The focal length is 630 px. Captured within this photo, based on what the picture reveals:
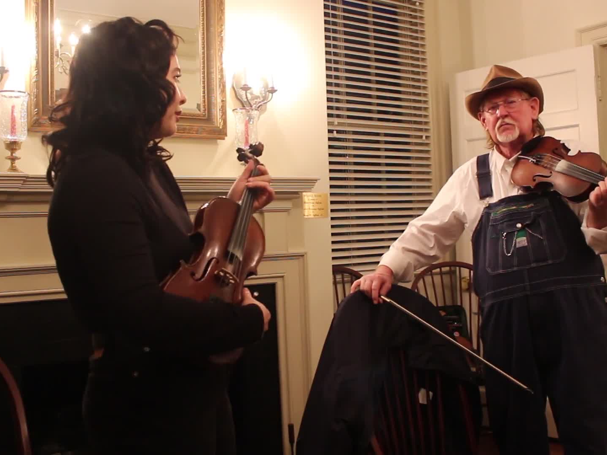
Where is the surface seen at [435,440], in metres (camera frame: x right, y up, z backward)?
(0.36, -0.59, -1.72)

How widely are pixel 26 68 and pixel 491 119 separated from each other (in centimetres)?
169

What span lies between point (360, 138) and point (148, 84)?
8.23ft

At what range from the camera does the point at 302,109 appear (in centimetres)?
293

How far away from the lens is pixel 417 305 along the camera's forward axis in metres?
1.74

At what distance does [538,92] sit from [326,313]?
4.50 feet

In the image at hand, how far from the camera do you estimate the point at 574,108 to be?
3.10 m

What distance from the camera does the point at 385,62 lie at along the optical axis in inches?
150

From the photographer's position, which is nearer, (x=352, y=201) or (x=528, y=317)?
(x=528, y=317)

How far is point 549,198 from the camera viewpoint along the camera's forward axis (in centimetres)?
181

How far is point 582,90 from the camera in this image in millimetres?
3063

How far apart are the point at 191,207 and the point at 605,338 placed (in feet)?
5.29

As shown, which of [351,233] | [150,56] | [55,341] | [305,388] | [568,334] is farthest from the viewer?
[351,233]

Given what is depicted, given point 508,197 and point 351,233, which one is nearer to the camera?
point 508,197

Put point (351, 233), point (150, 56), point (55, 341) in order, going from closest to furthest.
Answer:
1. point (150, 56)
2. point (55, 341)
3. point (351, 233)

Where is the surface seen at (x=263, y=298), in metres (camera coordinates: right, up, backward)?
(-0.17, -0.31, -2.75)

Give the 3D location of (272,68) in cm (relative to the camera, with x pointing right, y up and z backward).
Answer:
(-14, 71, -282)

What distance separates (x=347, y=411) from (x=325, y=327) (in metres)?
1.36

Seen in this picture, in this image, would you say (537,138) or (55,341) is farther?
(55,341)

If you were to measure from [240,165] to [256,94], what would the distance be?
1.05 ft

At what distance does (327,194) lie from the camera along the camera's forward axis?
116 inches

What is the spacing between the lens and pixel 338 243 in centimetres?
348

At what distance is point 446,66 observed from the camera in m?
3.87
